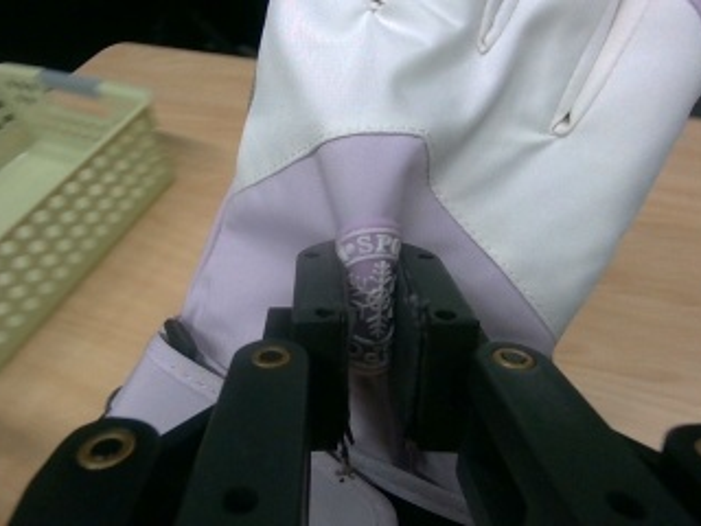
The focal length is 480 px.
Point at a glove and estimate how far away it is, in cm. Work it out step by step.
Position in the image: (463, 123)
Endpoints: (246, 134), (598, 273)
Size in the image = √((598 − 246)² + (273 − 134)²) = 378 px
True size ≈ 9.1 cm
Depth = focal length × true size / size in the image = 480 × 9.1 / 378 = 11.6 cm
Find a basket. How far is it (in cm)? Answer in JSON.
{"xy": [9, 180], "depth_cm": 47.3}
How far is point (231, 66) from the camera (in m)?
0.551
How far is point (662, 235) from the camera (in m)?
0.328
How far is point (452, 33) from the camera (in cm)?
10.9
